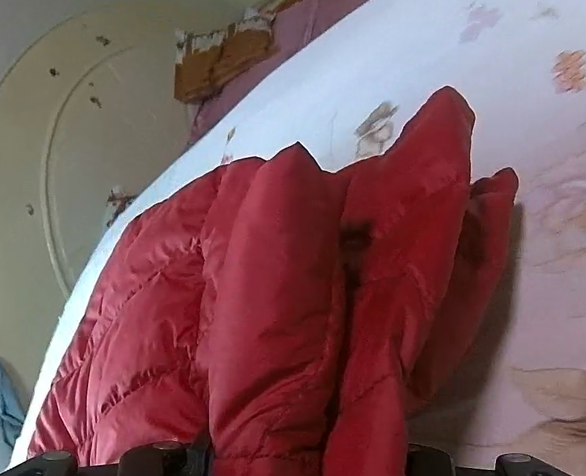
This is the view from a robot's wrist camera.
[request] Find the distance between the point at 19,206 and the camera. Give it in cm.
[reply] Around 103.7cm.
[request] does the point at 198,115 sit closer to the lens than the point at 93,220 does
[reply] No.
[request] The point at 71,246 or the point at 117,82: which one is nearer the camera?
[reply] The point at 71,246.
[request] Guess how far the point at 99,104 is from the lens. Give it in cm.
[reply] Around 131.0cm.
